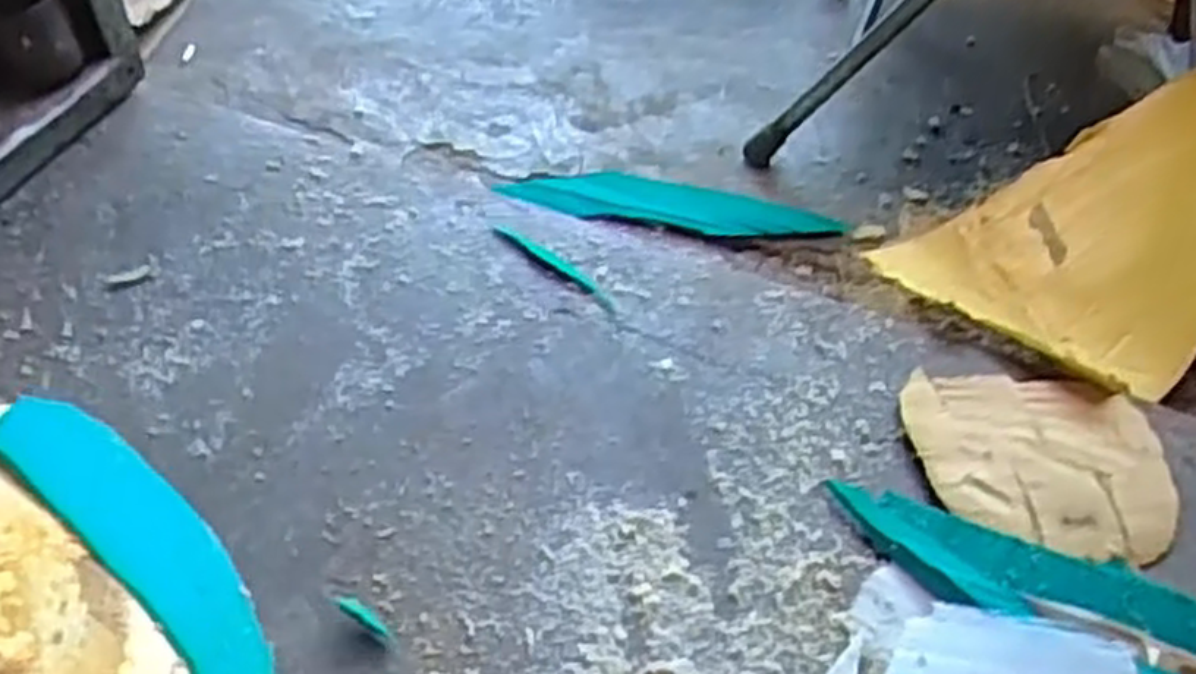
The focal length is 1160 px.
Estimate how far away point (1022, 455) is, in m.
0.792
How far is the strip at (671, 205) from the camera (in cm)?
117.3
